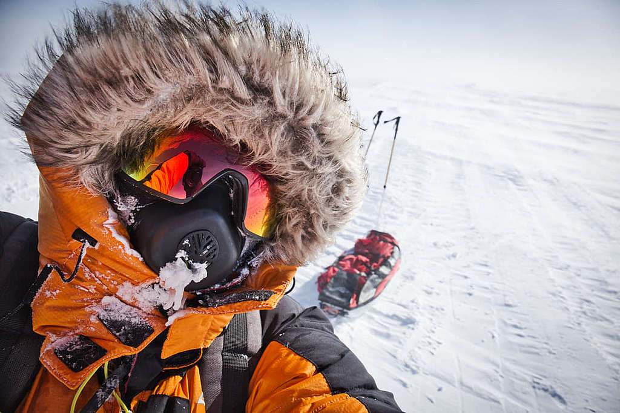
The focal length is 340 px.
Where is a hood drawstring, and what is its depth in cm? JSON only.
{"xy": [82, 250], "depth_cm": 38.5}
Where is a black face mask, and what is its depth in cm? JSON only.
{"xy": [191, 228], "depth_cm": 42.5}
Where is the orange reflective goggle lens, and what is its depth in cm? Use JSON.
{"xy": [199, 172], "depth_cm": 44.6}
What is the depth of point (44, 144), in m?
0.38
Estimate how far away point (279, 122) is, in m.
0.41
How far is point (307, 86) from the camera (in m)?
0.40
